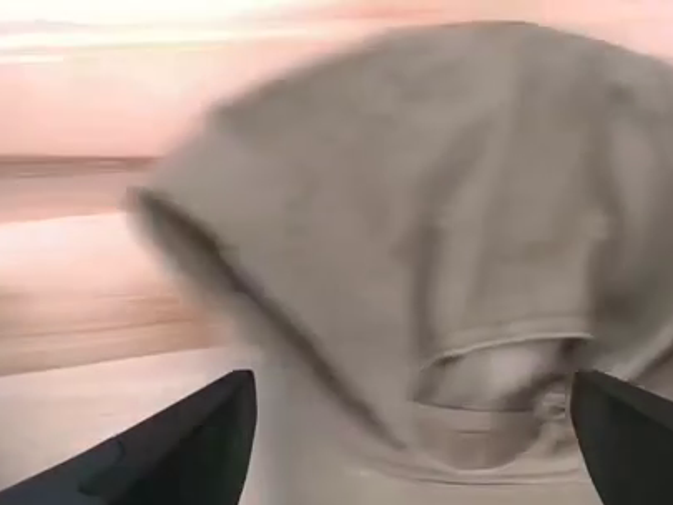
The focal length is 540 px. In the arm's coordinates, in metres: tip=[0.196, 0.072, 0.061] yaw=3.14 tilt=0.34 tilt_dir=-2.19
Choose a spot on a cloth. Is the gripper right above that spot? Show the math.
Cloth: at (482, 213)
Spot straight below the gripper: (355, 343)
Gap right in the picture ~ 0.045 m
Gap up in the picture ~ 0.044 m
Picture right, in the arm's axes = (cos(yaw), sin(yaw)) = (cos(3.14), sin(3.14)) = (-1.000, 0.002)
Picture up, in the arm's axes = (-sin(yaw), cos(yaw)) = (-0.002, -1.000)
Move = gap right * picture right + gap up * picture up = 0.045 * (-1.000, 0.002) + 0.044 * (-0.002, -1.000) = (-0.045, -0.044) m
Target = tip + move = (0.196, 0.072) + (-0.045, -0.044) = (0.151, 0.028) m
Distance to move = sqrt((-0.045)**2 + (-0.044)**2) = 0.063 m
Lined up (within 0.02 m)? 0.063 >= 0.02, so no
